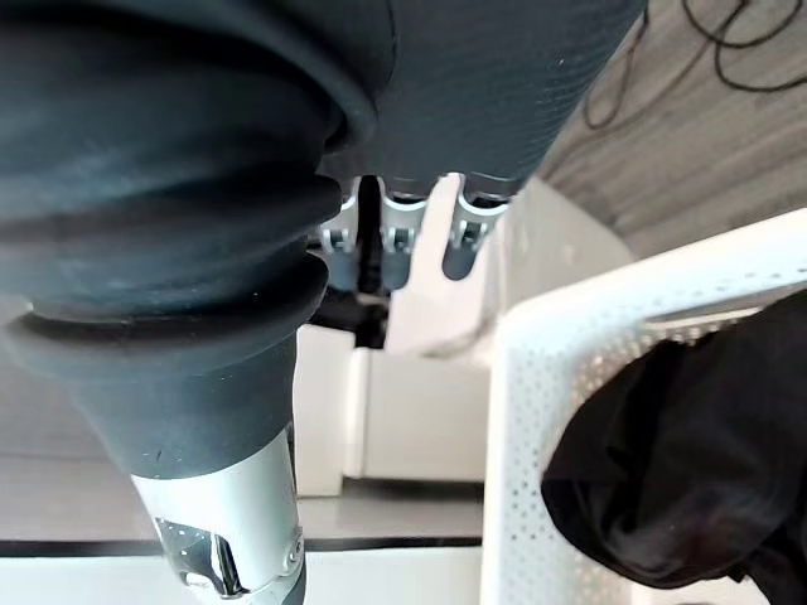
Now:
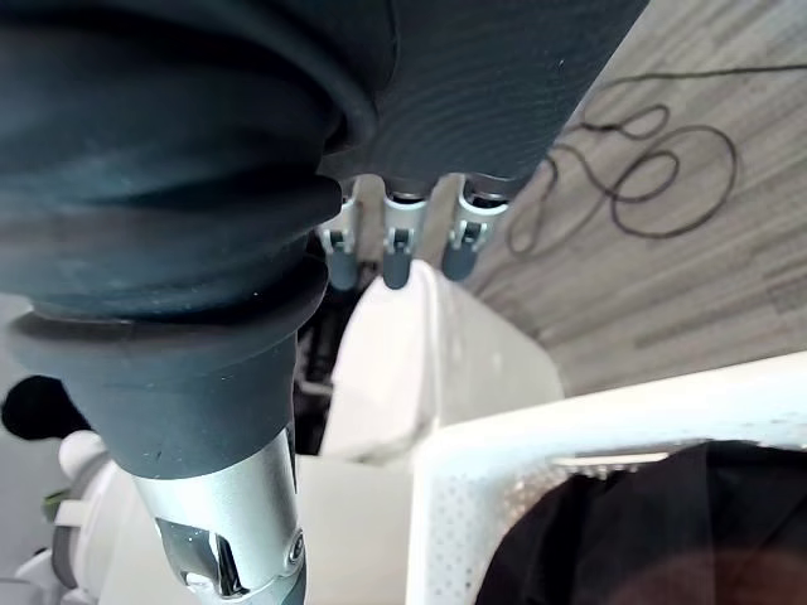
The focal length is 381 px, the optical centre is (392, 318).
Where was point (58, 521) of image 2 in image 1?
hidden
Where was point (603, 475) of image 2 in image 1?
[695, 340]
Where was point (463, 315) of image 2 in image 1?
[530, 203]
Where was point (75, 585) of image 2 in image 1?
hidden
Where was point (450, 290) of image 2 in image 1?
hidden
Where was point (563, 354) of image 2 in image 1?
[642, 242]
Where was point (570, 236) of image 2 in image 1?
[660, 99]
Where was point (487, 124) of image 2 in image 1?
on the gripper
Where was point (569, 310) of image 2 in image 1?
[652, 190]
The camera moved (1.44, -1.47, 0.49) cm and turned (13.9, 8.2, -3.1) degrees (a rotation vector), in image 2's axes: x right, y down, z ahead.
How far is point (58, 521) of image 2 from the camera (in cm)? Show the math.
In image 1: hidden, so can't triangulate
Depth by eye ≈ 37.8 cm
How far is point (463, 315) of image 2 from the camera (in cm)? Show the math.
In image 1: (530, 203)
Lens distortion: small
With the camera's turn undone = (530, 203) rotated by (-13.9, -8.2, 3.1) degrees = (470, 307)
Shift in y = 307 - 315 = -8 px, too small to triangulate
Depth by eye ≈ 66.4 cm
